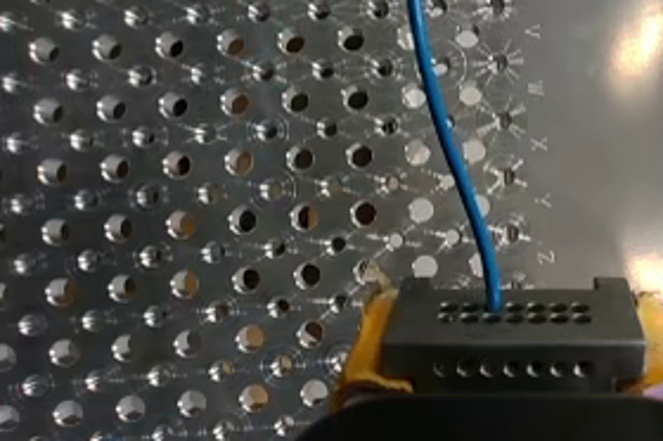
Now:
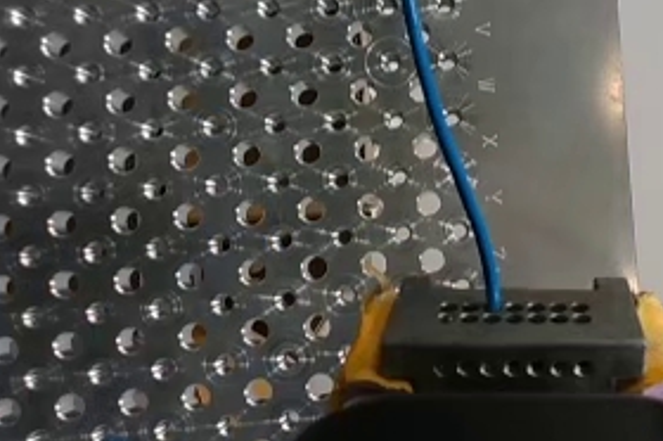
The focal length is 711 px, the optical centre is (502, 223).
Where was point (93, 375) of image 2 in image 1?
[152, 377]
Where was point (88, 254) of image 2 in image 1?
[145, 259]
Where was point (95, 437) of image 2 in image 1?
[156, 437]
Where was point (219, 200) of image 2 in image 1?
[273, 204]
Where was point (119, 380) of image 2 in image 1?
[177, 382]
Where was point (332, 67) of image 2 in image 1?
[382, 70]
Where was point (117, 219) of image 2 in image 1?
[172, 223]
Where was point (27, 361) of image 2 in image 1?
[87, 363]
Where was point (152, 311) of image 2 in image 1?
[209, 314]
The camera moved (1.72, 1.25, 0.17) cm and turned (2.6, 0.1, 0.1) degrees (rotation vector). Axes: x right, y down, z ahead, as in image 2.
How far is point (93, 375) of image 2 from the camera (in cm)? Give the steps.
Match in image 1: (152, 377)
Lens distortion: small
Corrected for the turn = (152, 377) rotated by (-2.6, -0.1, -0.1) degrees = (147, 412)
Shift in x = 147 - 93 = 54 px
Pixels from centre = 147 - 502 = -355 px
Depth = (focal length * move right - pixels from centre * move ahead) / shift = (711 * 1.72 - (-355) * 0.17) / 54 = (1222.92 - (-60.35)) / 54 = 1283.27 / 54 = 23.8 cm
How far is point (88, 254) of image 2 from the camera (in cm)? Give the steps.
Match in image 1: (145, 259)
Lens distortion: small
Corrected for the turn = (145, 259) rotated by (-2.6, -0.1, -0.1) degrees = (142, 292)
Shift in x = 142 - 88 = 54 px
Pixels from centre = 142 - 502 = -360 px
Depth = (focal length * move right - pixels from centre * move ahead) / shift = (711 * 1.72 - (-360) * 0.17) / 54 = (1222.92 - (-61.2)) / 54 = 1284.12 / 54 = 23.8 cm
